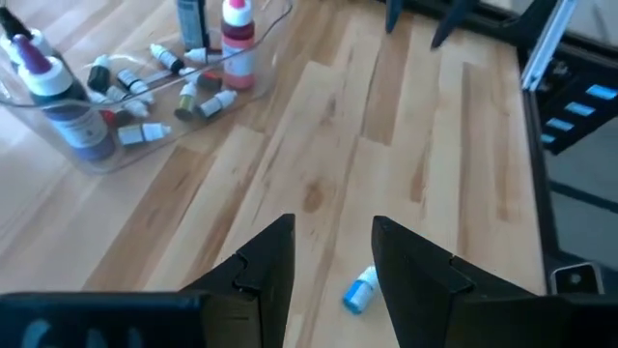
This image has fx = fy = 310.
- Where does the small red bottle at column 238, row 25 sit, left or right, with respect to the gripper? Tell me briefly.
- Should be left.
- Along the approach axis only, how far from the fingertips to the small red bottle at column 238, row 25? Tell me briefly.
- About 24.8 cm.
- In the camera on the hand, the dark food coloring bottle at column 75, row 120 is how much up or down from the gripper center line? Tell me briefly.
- That's 1.1 cm up, gripper frame.
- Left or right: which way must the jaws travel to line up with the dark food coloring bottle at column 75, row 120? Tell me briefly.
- Left, I think.
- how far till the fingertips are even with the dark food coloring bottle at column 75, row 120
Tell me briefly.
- Roughly 16.2 cm ahead of the tips.
